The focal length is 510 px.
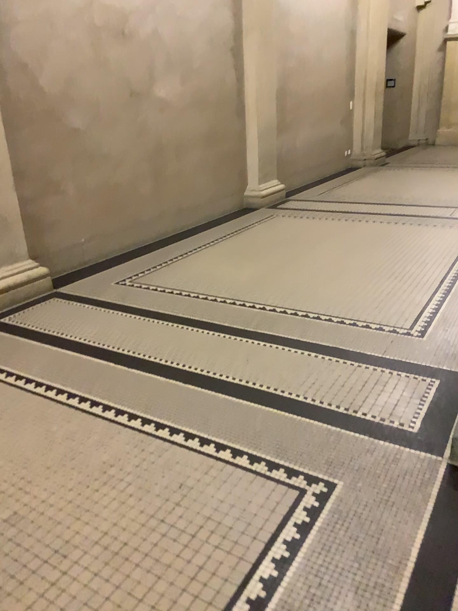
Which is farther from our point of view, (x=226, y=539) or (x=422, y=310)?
(x=422, y=310)

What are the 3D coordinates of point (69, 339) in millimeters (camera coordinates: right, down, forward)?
(-980, 248, 3129)

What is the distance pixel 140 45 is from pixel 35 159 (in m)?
1.70

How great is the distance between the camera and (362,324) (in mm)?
3111

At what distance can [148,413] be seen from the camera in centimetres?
234

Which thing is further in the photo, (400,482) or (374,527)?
(400,482)

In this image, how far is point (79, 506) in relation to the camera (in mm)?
1791

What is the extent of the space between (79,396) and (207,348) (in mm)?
769

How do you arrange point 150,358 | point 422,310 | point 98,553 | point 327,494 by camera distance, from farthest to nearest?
point 422,310 → point 150,358 → point 327,494 → point 98,553

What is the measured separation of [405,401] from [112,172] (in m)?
3.52

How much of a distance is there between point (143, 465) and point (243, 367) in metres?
0.86

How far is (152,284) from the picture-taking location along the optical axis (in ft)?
13.2

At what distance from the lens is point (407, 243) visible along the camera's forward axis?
4.73 m

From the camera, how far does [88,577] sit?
1518 mm

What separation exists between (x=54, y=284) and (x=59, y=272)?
30 centimetres

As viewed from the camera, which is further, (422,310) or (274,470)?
(422,310)

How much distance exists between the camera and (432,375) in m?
2.51

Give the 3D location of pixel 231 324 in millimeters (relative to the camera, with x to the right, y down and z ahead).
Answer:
(22, 164, 3219)

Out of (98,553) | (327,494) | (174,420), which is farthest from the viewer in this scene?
(174,420)

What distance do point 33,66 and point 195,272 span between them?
2.00 metres

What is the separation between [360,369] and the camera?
2.60 metres

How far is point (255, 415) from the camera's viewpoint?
2.28m

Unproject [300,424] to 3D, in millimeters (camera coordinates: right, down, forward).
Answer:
(313, 543, 2184)
